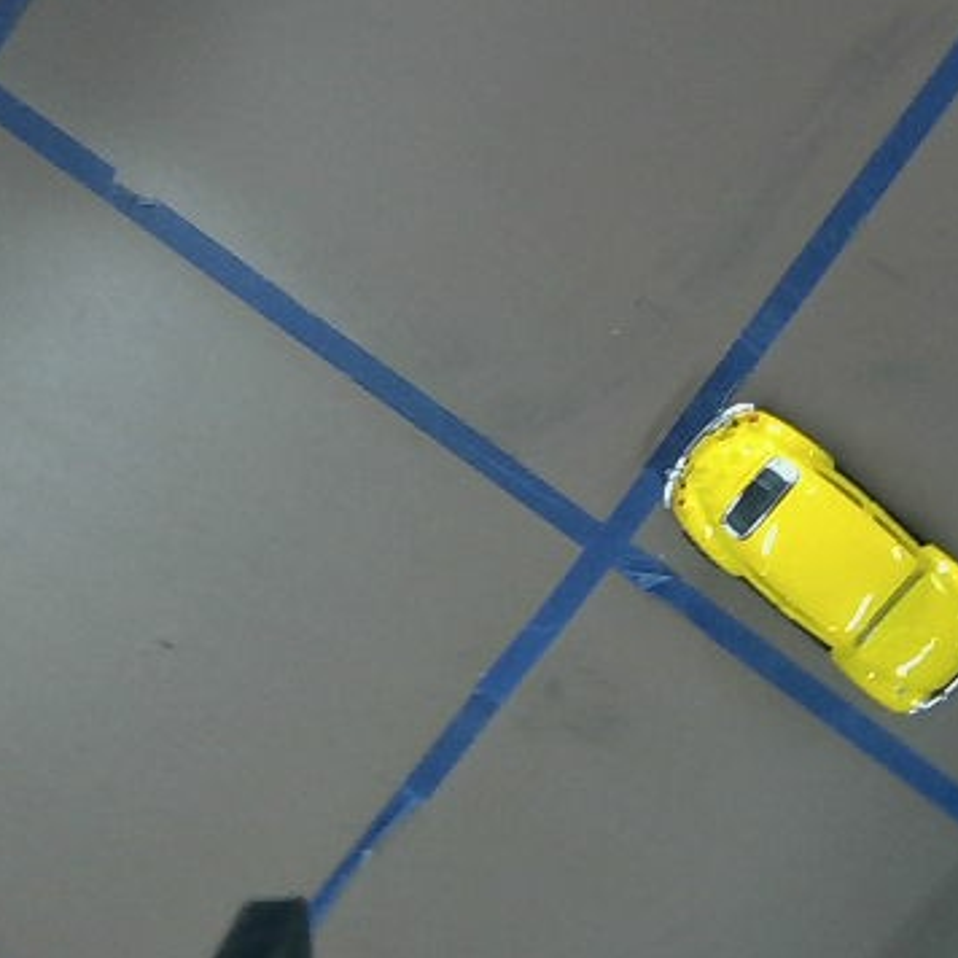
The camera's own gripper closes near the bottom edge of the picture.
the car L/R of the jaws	Right
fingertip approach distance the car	214 mm
